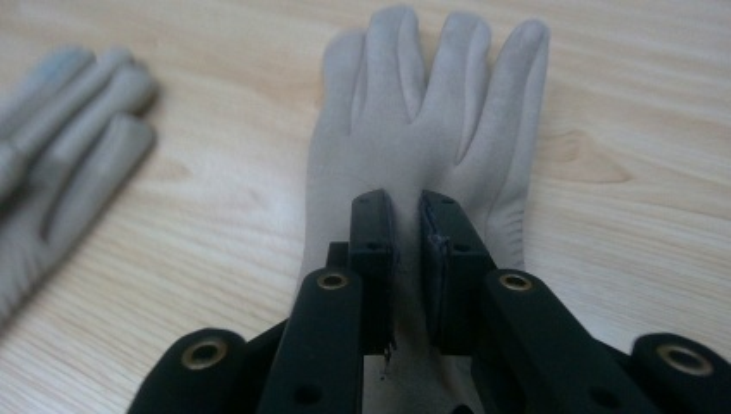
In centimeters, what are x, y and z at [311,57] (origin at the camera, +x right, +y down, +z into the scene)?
(-2.7, -7.4, 18.6)

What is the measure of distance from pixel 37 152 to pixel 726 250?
0.825 ft

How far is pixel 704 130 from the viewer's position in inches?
6.04

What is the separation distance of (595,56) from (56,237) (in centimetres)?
24.0

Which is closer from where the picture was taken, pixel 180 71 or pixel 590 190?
pixel 590 190

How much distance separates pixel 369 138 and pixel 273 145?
55 mm

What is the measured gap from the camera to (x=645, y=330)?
115mm

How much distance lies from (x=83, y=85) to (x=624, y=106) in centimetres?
23.3

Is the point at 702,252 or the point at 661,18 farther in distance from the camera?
the point at 661,18

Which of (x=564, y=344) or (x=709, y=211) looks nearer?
(x=564, y=344)

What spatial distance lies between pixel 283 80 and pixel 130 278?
0.107 meters

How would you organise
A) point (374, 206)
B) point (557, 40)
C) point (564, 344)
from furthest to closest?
1. point (557, 40)
2. point (374, 206)
3. point (564, 344)

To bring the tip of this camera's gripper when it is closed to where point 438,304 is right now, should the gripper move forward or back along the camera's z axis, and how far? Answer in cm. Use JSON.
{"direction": "back", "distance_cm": 3.5}

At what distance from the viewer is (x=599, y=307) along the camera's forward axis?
0.120 meters

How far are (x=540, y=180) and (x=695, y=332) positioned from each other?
67 millimetres

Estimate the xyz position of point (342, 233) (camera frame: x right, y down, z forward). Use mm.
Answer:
(-7, 8, 111)

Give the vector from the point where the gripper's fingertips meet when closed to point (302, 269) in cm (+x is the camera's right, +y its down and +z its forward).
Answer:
(-2.9, 1.4, 1.1)

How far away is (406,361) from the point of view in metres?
0.085

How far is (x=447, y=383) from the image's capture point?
0.081 meters

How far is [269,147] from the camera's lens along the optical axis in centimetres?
15.8

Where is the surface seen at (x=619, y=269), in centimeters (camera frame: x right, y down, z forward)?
(8.6, 2.1, 12.5)

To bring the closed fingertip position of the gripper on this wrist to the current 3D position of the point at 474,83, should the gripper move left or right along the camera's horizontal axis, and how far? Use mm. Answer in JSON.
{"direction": "right", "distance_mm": 29}

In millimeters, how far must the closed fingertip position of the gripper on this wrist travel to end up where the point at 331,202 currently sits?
20

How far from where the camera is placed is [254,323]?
122 mm

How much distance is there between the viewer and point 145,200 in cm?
14.7

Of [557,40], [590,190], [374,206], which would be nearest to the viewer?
[374,206]

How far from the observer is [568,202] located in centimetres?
13.9
